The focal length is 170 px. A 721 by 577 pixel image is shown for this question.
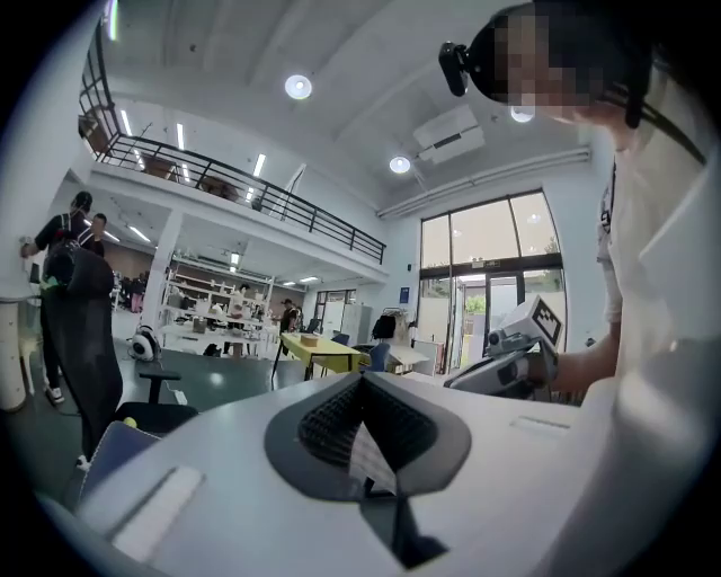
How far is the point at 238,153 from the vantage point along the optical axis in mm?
3147

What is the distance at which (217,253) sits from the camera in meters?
3.490

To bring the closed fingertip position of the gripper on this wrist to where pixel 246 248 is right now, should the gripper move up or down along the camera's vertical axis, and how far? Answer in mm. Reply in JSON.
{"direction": "up", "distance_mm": 906}

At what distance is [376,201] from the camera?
17.981 feet

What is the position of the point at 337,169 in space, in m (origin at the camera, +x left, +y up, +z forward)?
(0.638, 3.428, 4.317)

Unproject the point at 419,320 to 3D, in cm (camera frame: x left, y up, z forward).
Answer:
(-164.8, -89.4, 447.8)

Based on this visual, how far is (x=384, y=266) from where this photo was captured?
5.435 metres

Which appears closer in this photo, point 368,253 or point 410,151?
point 410,151

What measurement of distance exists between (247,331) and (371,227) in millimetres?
4588

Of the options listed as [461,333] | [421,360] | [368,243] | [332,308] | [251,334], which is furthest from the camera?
[332,308]

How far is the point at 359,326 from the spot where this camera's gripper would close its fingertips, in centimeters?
520.7

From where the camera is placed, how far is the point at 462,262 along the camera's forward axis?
3835 mm

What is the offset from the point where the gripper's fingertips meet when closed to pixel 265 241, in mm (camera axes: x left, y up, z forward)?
(1836, 955, 2892)

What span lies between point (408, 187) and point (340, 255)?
122.55 inches

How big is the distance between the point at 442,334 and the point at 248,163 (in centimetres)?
684.0

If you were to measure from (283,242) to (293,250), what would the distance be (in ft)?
0.861

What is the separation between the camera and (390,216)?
17.448 feet

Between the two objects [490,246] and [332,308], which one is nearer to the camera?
[490,246]

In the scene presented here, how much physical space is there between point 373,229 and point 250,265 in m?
3.876

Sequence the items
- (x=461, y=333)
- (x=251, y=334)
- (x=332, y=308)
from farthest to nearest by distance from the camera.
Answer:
1. (x=332, y=308)
2. (x=461, y=333)
3. (x=251, y=334)

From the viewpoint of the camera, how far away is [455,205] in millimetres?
4100

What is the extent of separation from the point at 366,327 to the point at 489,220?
4630 mm

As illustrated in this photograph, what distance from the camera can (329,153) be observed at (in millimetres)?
3795

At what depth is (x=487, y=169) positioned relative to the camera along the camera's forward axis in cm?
296.4

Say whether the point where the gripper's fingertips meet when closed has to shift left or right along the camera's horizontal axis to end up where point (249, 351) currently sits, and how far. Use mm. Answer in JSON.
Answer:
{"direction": "left", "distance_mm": 2249}

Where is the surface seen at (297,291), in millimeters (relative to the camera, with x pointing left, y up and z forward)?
(2391, -126, 6397)

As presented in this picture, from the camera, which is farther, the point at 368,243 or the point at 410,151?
the point at 368,243
